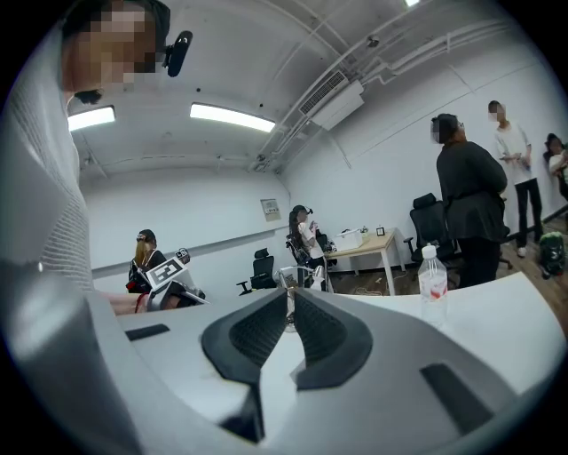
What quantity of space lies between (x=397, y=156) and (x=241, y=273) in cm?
340.7

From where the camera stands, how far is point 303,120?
85.79 inches

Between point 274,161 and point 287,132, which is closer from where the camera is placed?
point 287,132

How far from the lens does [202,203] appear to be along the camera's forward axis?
2.334 meters

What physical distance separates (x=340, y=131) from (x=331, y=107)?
2.107ft

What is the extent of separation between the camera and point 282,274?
1.758ft

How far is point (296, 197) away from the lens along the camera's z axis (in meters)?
3.434

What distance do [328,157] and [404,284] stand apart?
2594 millimetres

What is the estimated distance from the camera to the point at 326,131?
244.0cm

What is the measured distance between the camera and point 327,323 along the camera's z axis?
0.068 m

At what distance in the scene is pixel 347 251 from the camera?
1558mm

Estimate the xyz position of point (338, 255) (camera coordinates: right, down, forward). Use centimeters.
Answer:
(64.5, 40.5, 164.8)

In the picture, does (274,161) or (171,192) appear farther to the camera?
(274,161)

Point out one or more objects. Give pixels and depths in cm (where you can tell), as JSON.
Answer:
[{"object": "bottle", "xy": [431, 283]}, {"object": "white table", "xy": [511, 311]}, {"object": "desk", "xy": [377, 245], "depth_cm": 129.0}, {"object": "marker cube", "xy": [166, 271], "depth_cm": 17.3}]

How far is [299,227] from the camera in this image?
1.714 m

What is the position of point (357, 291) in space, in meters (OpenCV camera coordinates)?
(1.079, 1.052, 1.855)

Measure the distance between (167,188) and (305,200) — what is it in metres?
2.951

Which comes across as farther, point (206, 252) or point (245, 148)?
point (245, 148)
